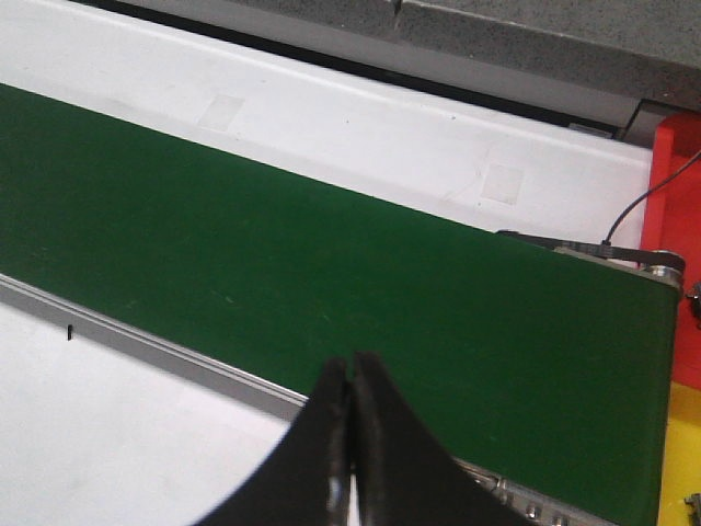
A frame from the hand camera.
Along the gripper's forward direction, how far do the fingertips have left to the red plastic tray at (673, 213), in centimetres? No need to be exact. Digits only.
=> 33
State the lateral offset of the red plastic tray with respect to the gripper tips. Use centimetres. No need to be exact. Digits only. Use signs: + is right.
=> +26
